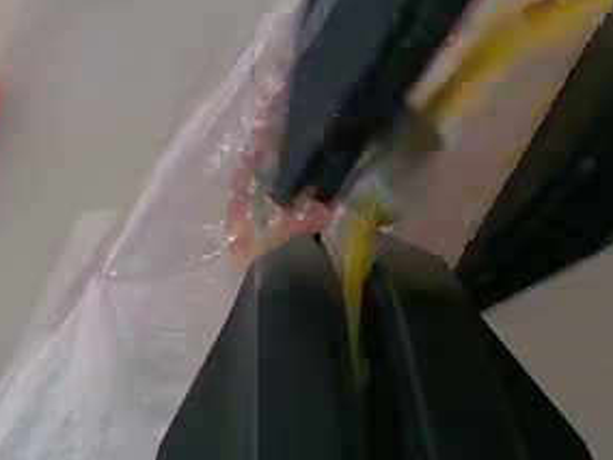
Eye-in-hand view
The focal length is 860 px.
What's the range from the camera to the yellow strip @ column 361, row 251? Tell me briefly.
8.5 cm.
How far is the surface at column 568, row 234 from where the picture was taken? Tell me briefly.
Maybe 8.8 cm.
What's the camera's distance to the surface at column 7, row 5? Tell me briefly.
It's about 53.2 cm away.
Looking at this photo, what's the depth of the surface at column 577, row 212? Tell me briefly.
Roughly 8.7 cm.
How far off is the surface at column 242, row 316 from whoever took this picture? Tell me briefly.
Around 7.5 cm.
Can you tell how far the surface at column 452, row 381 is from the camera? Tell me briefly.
About 6.8 cm from the camera.
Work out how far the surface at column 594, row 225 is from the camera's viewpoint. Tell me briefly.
It's roughly 8.8 cm from the lens.
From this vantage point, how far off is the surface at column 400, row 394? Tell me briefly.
6.8 cm.
